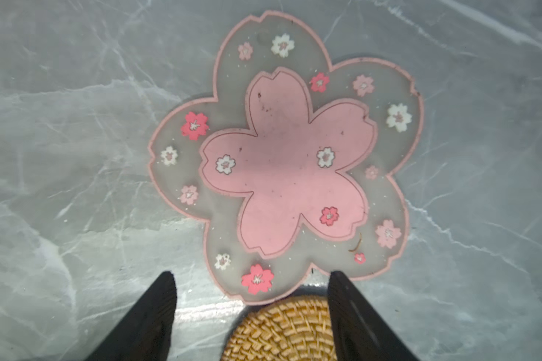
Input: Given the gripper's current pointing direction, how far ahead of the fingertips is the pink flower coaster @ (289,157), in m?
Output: roughly 0.063 metres
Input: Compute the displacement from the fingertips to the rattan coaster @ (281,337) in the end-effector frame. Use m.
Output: 0.017 metres right, then 0.075 metres down, then 0.022 metres forward
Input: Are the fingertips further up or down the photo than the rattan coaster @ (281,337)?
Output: up
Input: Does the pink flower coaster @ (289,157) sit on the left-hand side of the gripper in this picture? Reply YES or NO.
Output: NO
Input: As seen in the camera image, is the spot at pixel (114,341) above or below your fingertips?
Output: below
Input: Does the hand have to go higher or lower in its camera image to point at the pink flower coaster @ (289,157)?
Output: up
